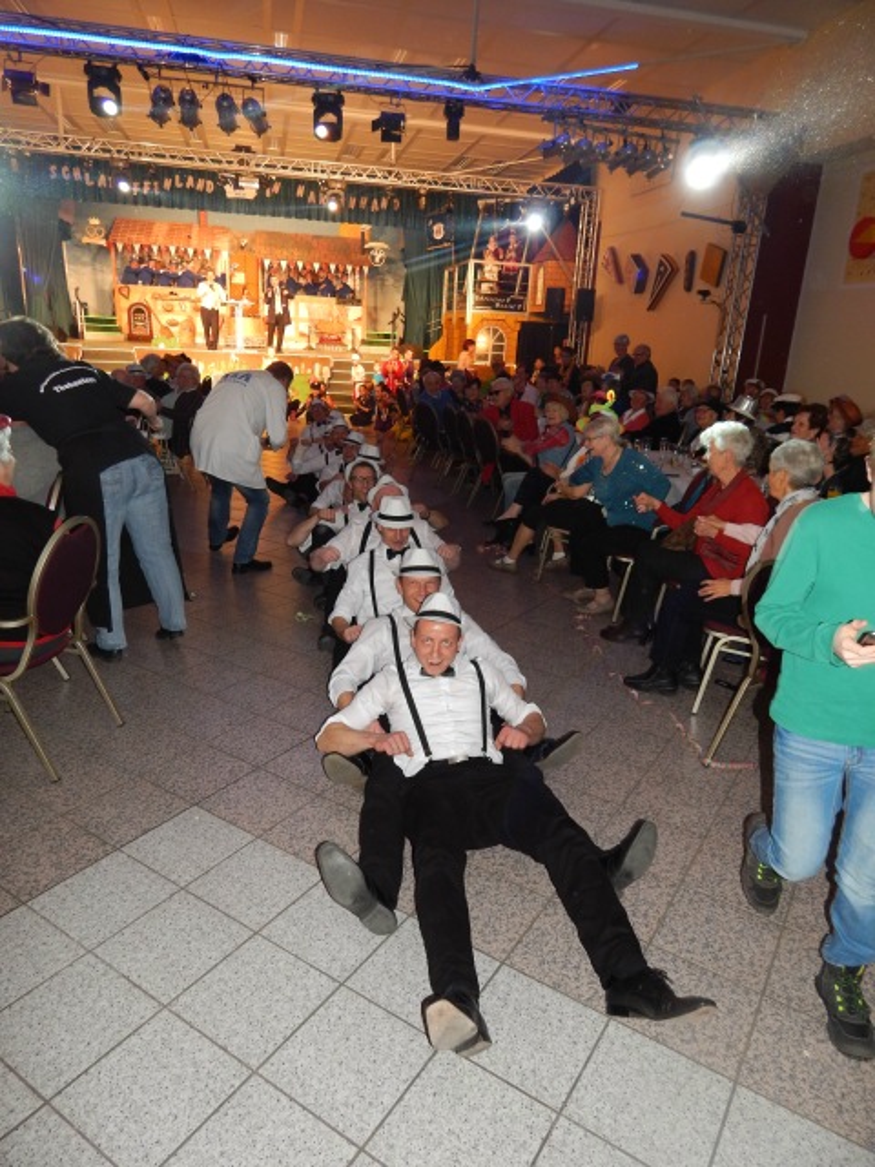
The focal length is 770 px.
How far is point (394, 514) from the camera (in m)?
3.84
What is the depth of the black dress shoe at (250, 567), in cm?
534.8
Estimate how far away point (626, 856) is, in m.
2.32
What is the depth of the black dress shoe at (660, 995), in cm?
200.9
